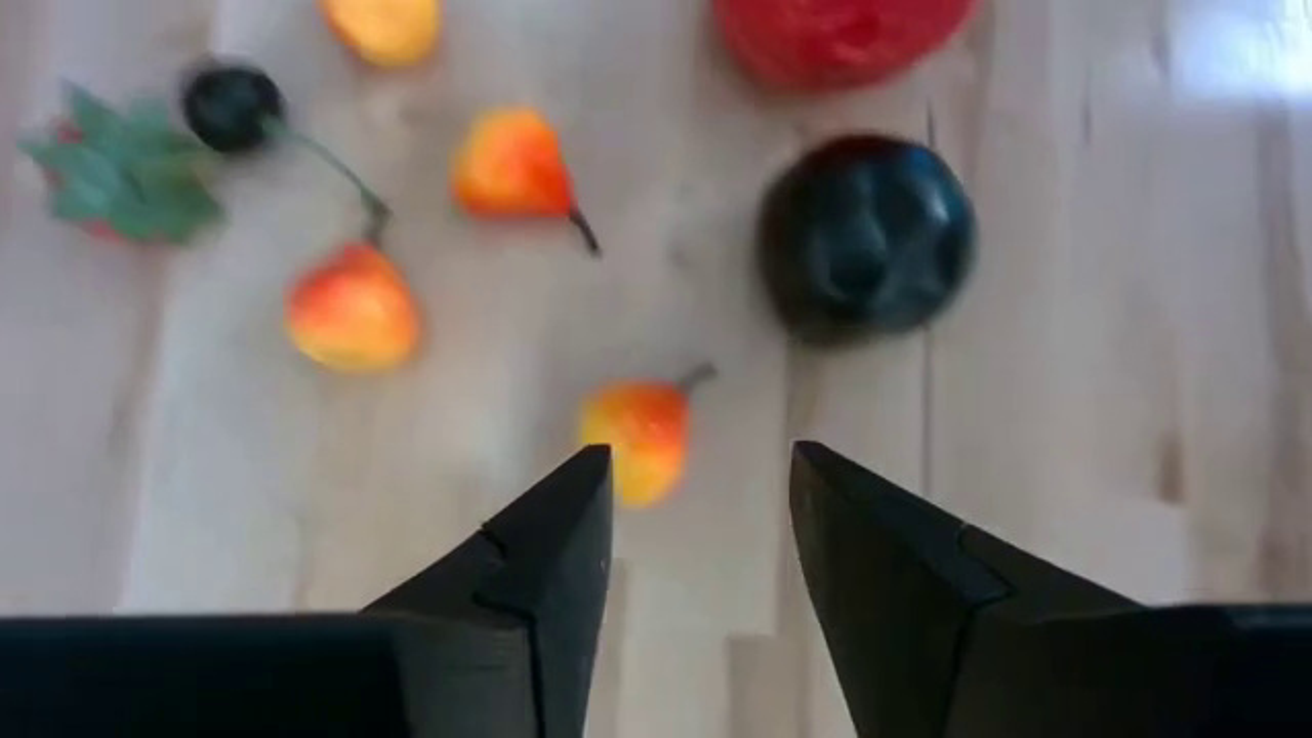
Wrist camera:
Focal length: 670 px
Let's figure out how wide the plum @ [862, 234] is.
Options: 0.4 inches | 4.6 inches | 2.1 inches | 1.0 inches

2.1 inches

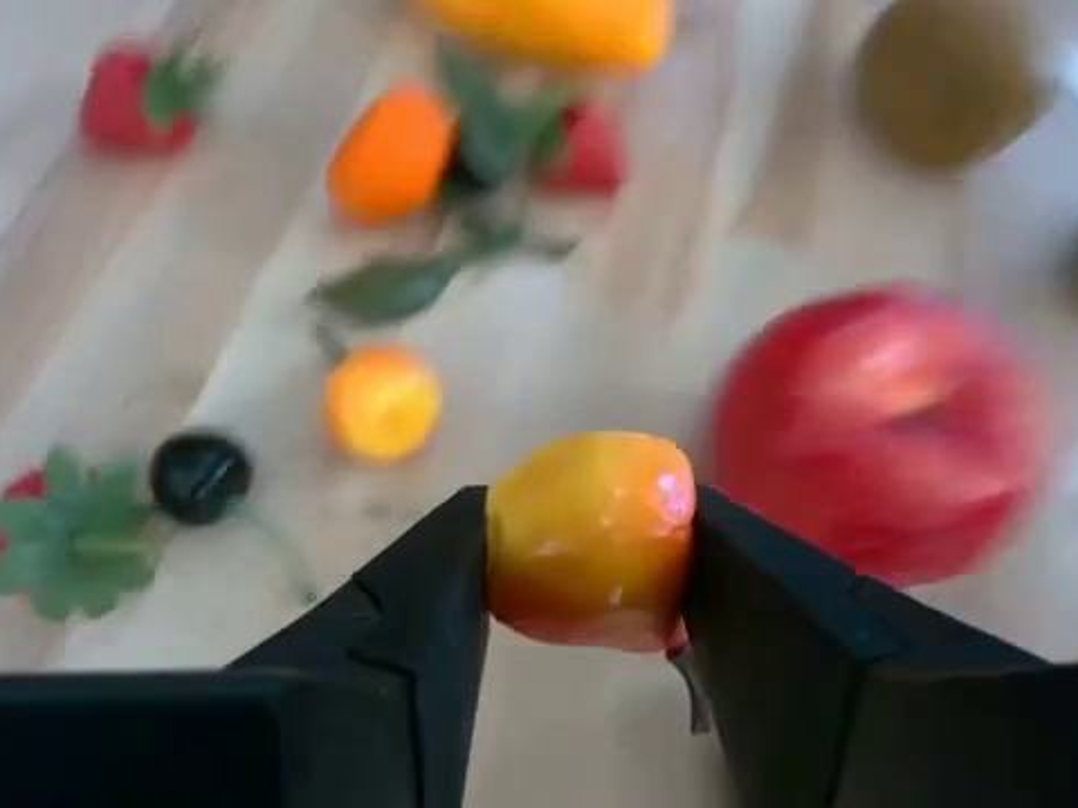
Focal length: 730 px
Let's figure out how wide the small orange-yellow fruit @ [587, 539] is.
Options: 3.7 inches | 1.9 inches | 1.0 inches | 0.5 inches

1.0 inches

